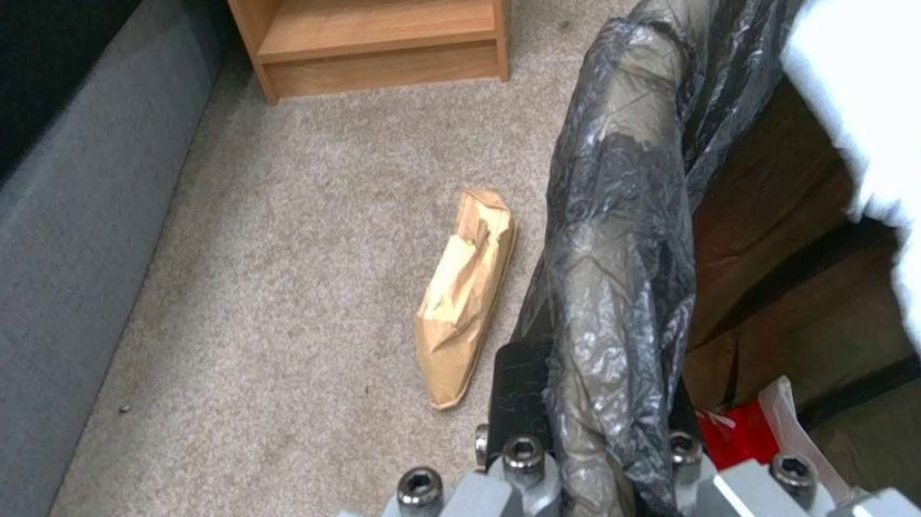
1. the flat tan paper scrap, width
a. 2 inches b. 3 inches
b
